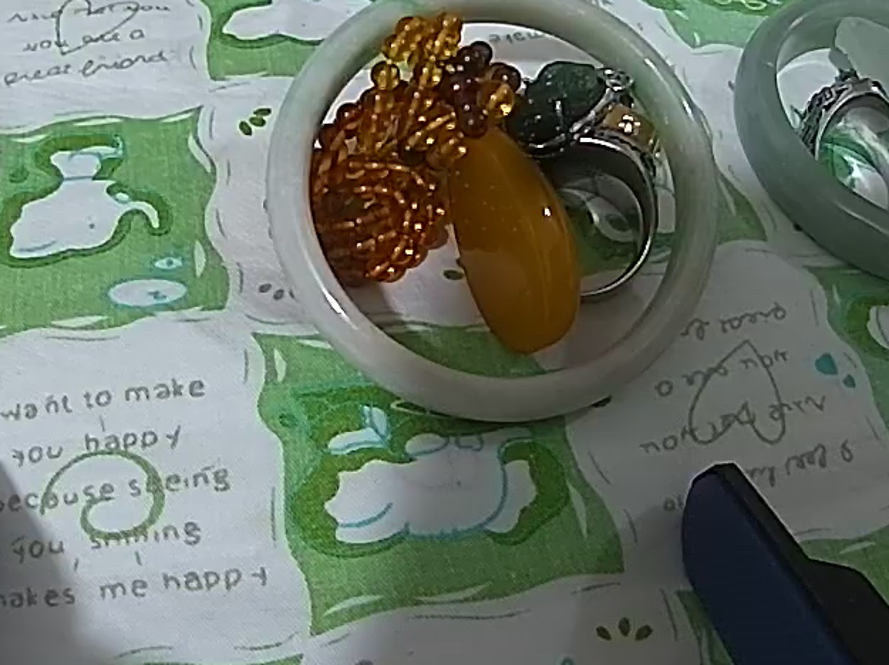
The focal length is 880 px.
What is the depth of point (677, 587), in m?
0.104
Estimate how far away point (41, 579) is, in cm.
10.6
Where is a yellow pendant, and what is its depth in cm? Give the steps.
Location: (518, 250)
Edges: (481, 133), (546, 345)
Apparent size = √((546 - 481)² + (345 - 133)²) = 222 px
Real size ≈ 3.2 cm
Depth = focal length × real size / apparent size = 880 × 3.2 / 222 = 12.7 cm
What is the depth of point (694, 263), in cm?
12.6
